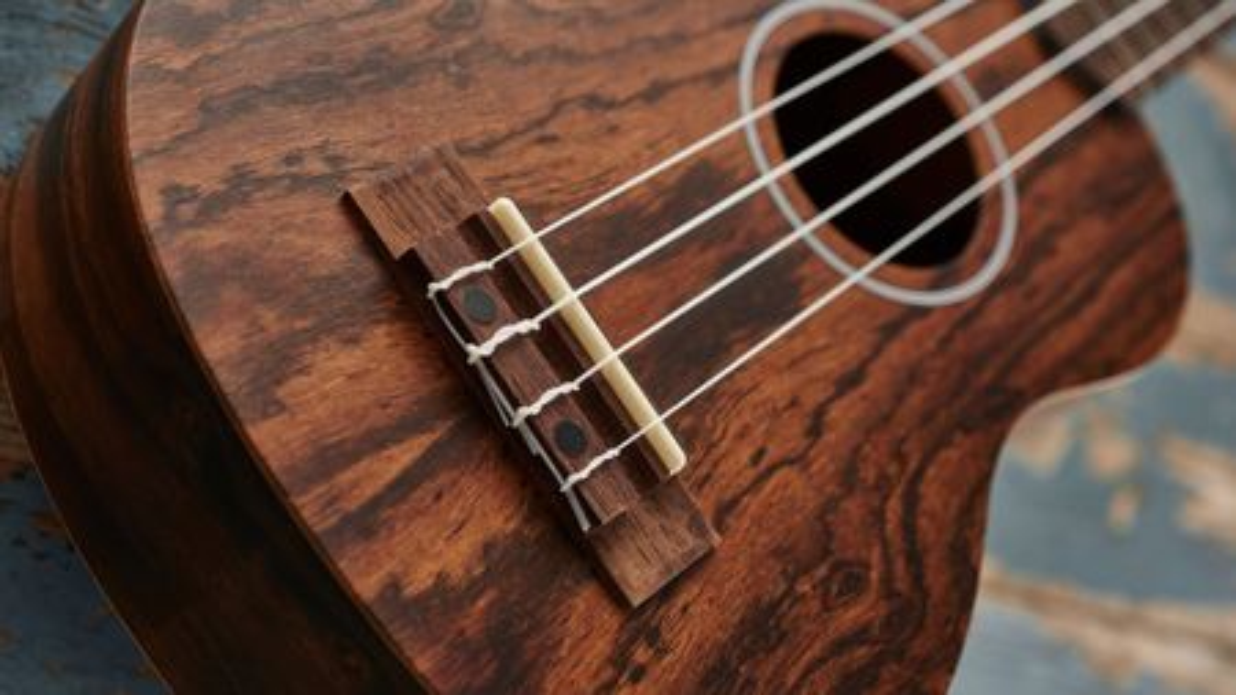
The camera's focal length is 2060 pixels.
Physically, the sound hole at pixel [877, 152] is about 2.1 inches in length.
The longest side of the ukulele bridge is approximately 3.0 inches.
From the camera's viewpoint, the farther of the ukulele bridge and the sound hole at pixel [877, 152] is the sound hole.
